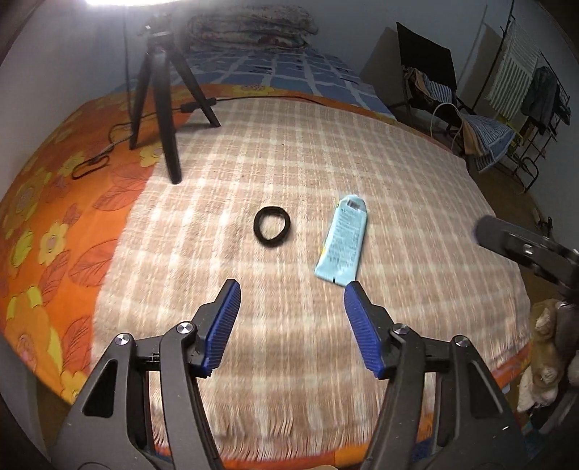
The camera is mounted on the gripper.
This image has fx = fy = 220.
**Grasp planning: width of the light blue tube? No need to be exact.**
4 cm

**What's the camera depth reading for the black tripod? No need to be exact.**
18 cm

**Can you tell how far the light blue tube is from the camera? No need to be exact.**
21 cm

